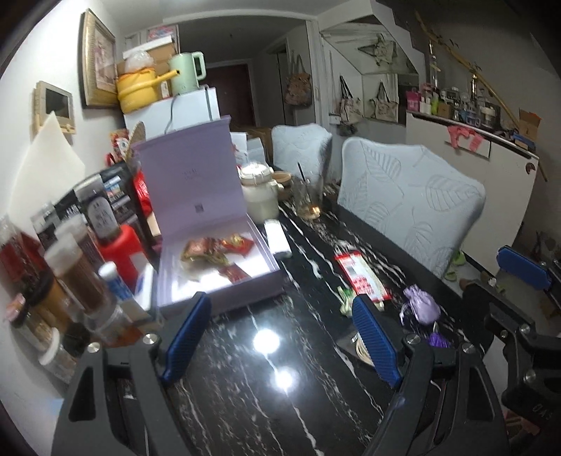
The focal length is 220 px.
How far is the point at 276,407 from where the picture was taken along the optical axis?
218mm

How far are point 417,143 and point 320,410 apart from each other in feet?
6.194

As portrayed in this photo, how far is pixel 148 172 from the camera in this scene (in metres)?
0.414

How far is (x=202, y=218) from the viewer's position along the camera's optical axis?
1.621 ft

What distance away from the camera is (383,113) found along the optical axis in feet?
6.678

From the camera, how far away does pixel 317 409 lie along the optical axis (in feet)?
0.687

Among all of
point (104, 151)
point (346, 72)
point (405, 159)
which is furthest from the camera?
point (346, 72)

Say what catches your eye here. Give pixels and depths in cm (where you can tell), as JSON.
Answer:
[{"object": "glass cup", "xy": [308, 196]}, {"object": "open lilac gift box", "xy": [217, 241], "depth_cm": 47.1}, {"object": "cream pot", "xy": [259, 196], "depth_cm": 52.6}, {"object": "small lilac drawstring pouch", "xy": [420, 303], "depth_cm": 27.7}]

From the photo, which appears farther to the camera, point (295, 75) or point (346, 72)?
point (295, 75)

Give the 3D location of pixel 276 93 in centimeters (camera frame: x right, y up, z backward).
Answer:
(-4.9, 227.6, -286.9)

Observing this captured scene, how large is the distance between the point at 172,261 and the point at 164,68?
109.6cm

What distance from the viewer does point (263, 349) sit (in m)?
0.296

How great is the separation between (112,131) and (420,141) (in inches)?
82.82

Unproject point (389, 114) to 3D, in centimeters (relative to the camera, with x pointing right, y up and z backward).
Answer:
(133.4, 148.0, -203.6)

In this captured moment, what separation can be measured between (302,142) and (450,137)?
1182mm

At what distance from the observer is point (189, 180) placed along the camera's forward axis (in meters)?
0.455

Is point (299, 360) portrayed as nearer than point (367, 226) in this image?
Yes

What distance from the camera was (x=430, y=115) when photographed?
3.790 feet
